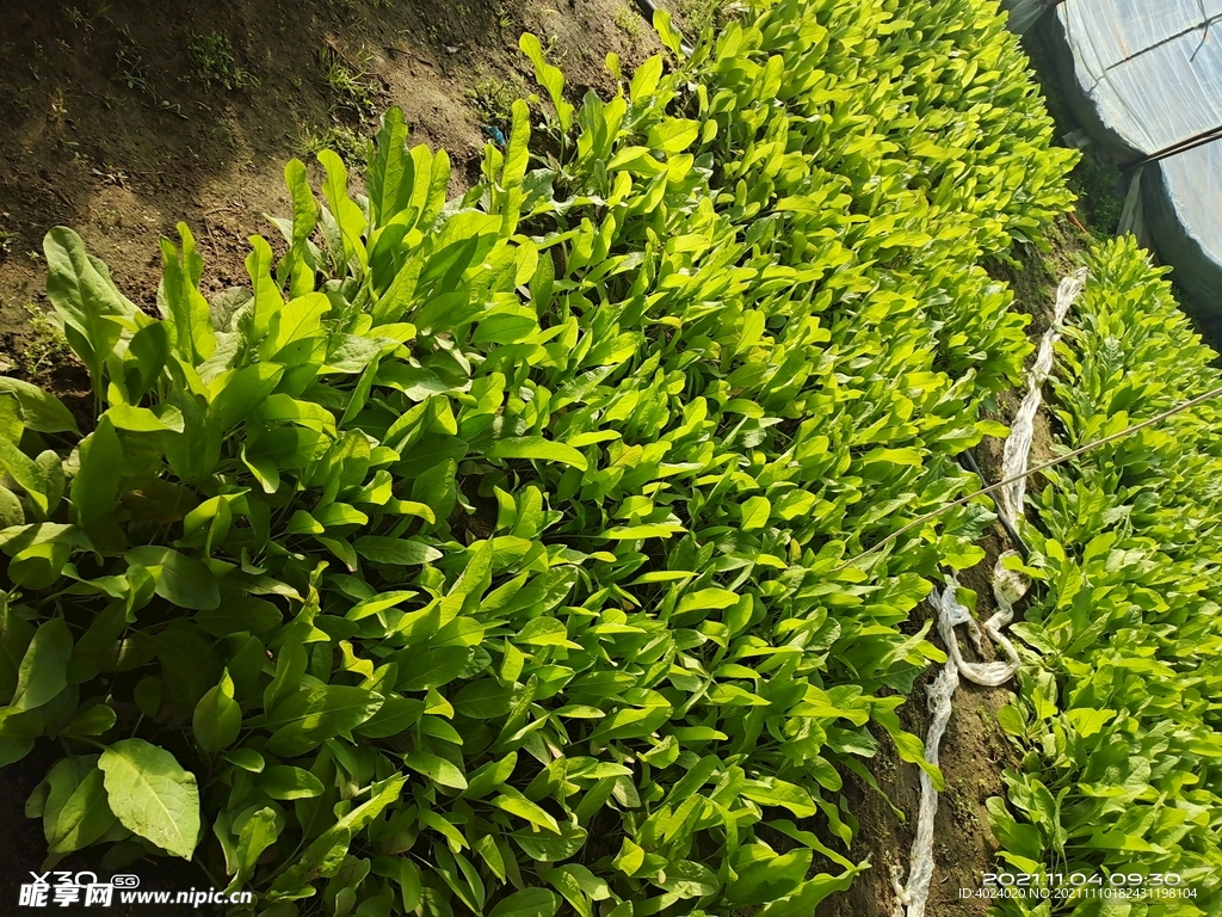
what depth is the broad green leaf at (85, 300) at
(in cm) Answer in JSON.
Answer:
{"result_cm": 75.4}
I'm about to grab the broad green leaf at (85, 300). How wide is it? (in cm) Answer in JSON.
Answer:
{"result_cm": 5.6}
